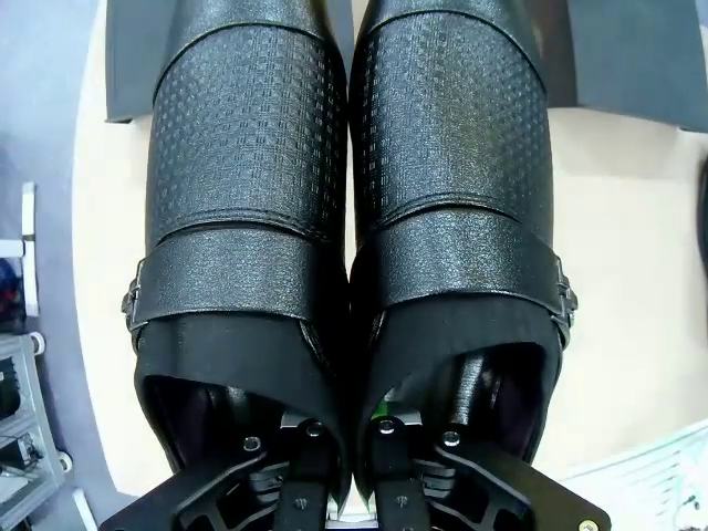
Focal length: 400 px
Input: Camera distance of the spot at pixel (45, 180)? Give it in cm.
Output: ~120.3 centimetres
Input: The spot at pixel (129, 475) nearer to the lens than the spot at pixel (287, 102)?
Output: no
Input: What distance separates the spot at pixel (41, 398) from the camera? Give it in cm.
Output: ~113.8 centimetres
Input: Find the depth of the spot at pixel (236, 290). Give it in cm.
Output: ~9.9 centimetres
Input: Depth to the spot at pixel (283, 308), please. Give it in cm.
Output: ~10.1 centimetres
